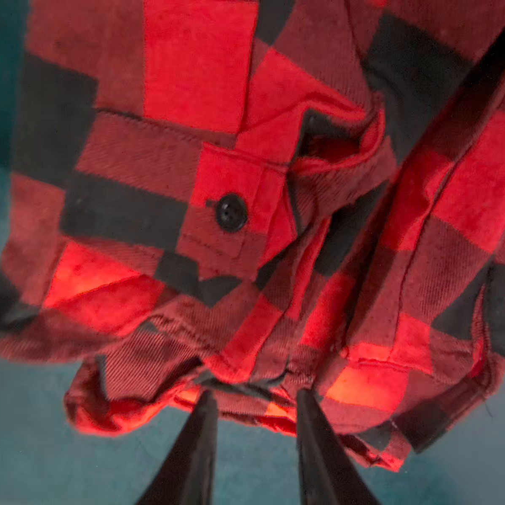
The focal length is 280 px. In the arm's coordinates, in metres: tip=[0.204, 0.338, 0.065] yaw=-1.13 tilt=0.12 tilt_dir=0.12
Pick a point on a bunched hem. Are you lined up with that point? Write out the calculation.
Bunched hem: at (236, 360)
Going straight down, the gripper lands at: (242, 366)
Error right in the image ≈ -0.001 m
Error up in the image ≈ 0.002 m
Image right, in the arm's axes = (cos(yaw), sin(yaw)) = (cos(-1.13), sin(-1.13)) = (0.427, -0.904)
Image up, in the arm's axes = (-sin(yaw), cos(yaw)) = (0.904, 0.427)
Move = error right × image right + error up × image up = -0.001 × (0.427, -0.904) + 0.002 × (0.904, 0.427) = (0.001, 0.002) m
Target = tip + move = (0.204, 0.338) + (0.001, 0.002) = (0.205, 0.340) m
Distance to move = √(0.001² + 0.002²) = 0.002 m
Lined up (within 0.02 m)? 0.002 < 0.02, so yes
